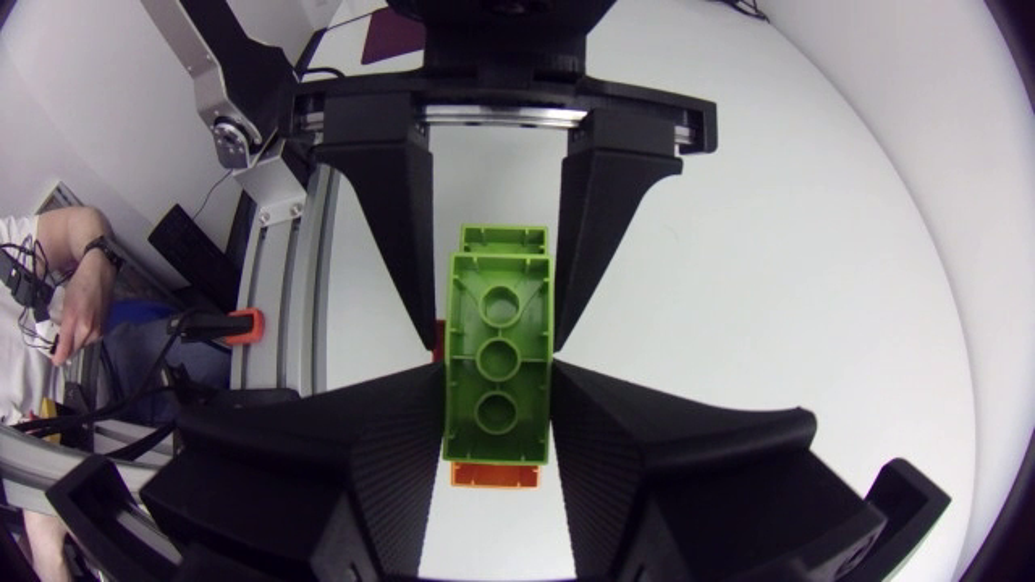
Operator: Ignore everything else; how wide is the green brick seen at <502, 272> (m)? Format: JSON
Robot: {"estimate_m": 0.034}
Operator: What's the range from the camera to the green brick seen at <502, 272> (m)? Format: JSON
Robot: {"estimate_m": 0.123}
